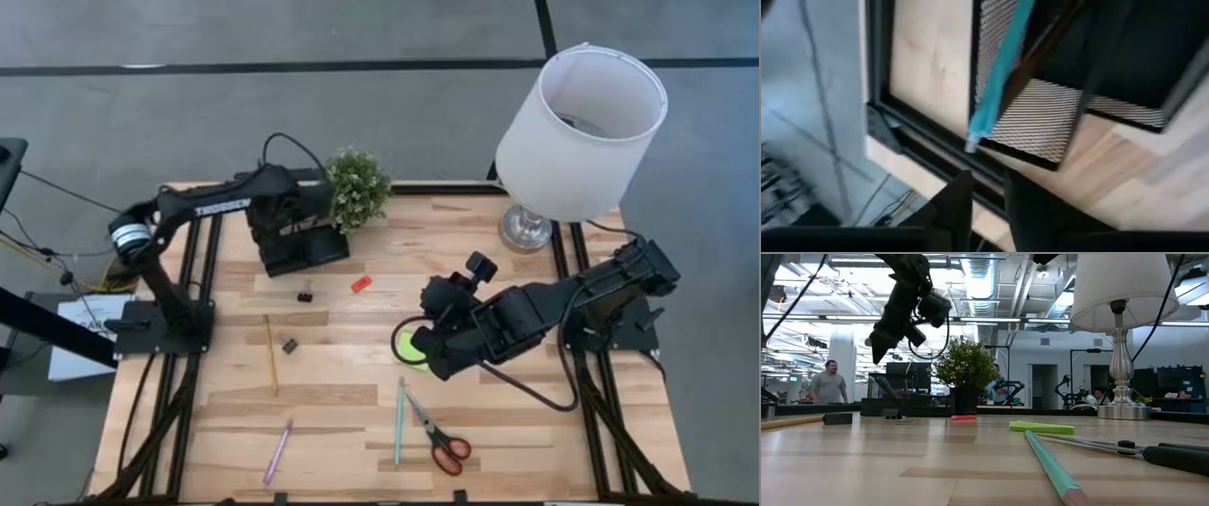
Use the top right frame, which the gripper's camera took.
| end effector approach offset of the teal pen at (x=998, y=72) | 3 cm |
